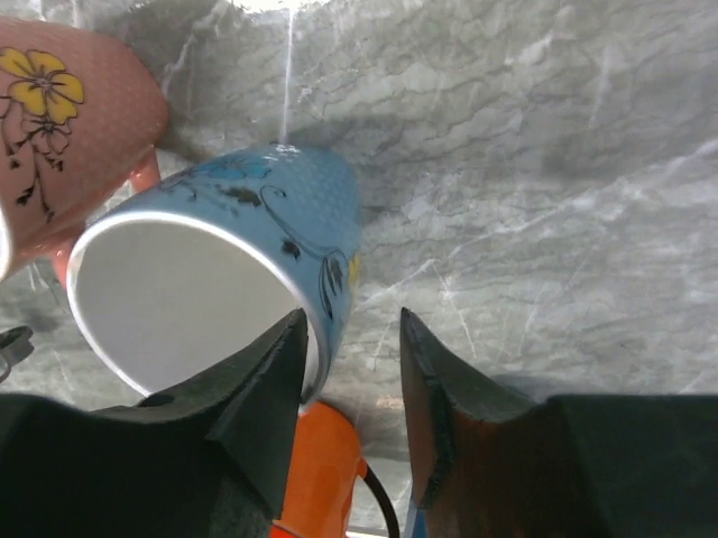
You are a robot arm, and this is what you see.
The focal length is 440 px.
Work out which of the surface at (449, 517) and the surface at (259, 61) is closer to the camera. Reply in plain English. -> Out of the surface at (449, 517) and the surface at (259, 61), closest to the camera is the surface at (449, 517).
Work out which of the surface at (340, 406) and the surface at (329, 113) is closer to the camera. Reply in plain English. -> Out of the surface at (340, 406) and the surface at (329, 113), closest to the camera is the surface at (329, 113).
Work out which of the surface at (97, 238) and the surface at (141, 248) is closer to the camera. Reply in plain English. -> Out of the surface at (97, 238) and the surface at (141, 248), closest to the camera is the surface at (97, 238).
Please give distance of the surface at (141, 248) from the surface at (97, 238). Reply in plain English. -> The surface at (141, 248) and the surface at (97, 238) sit about 2.4 centimetres from each other.
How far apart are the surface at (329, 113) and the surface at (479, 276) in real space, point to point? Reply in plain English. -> Going straight from the surface at (329, 113) to the surface at (479, 276) covers 10.5 centimetres.
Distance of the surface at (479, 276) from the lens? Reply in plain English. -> From the look of it, the surface at (479, 276) is 21.8 centimetres from the camera.
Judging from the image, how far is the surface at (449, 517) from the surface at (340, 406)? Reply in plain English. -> The distance of the surface at (449, 517) from the surface at (340, 406) is about 23.3 centimetres.
